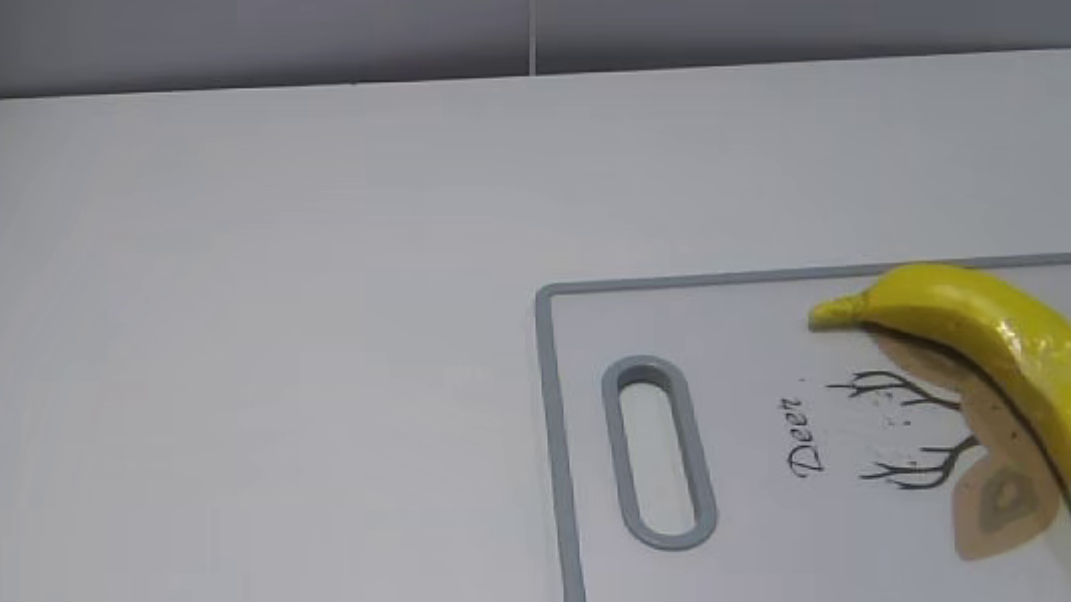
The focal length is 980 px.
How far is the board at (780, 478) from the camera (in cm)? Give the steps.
True size ≈ 21.2 cm
Edges: (554, 491), (1048, 463)
Size in the image = √((1048 − 554)² + (491 − 463)²) = 495 px
Distance = focal length × true size ÷ size in the image = 980 × 21.2 ÷ 495 = 42.0 cm
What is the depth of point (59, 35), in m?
0.68
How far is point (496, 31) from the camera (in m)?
0.67
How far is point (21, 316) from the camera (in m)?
0.54
